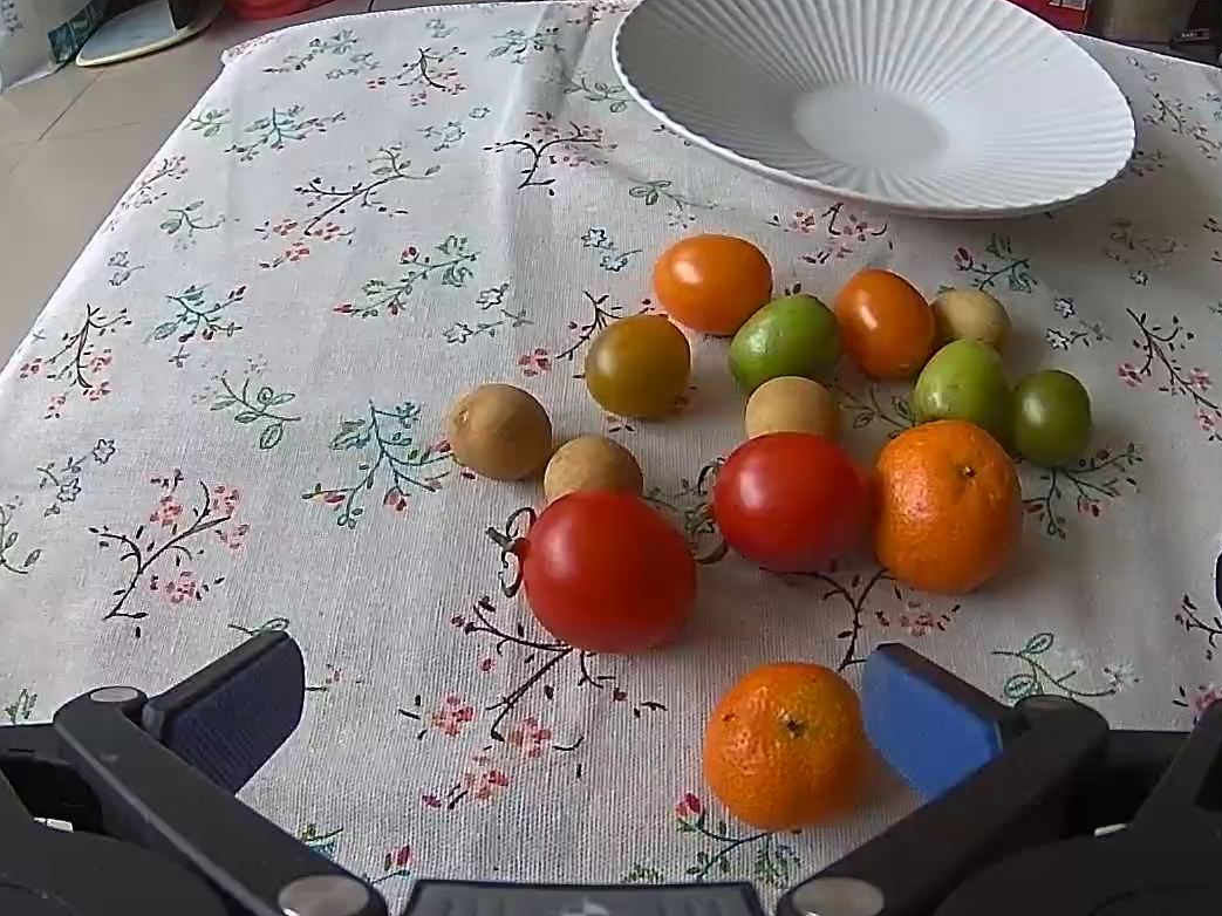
### If you listed the objects in the order a Hebrew reader scans a line, which comes first, the red tomato at (606, 565) or the big mandarin at (950, 518)?
the big mandarin

### Suppose someone mistakenly exchanged the positions of the big mandarin at (950, 518) and the red tomato at (606, 565). Would the big mandarin at (950, 518) end up on the right or left of the red tomato at (606, 565) from this camera's view?
left

